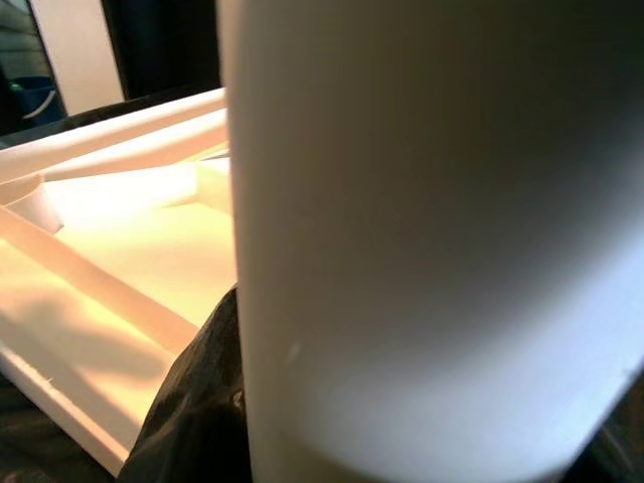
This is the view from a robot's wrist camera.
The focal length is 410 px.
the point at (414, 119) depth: 1.7 in
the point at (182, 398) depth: 2.4 in
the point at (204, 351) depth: 2.6 in
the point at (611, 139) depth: 1.7 in
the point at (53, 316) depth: 7.6 in
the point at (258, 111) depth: 1.9 in
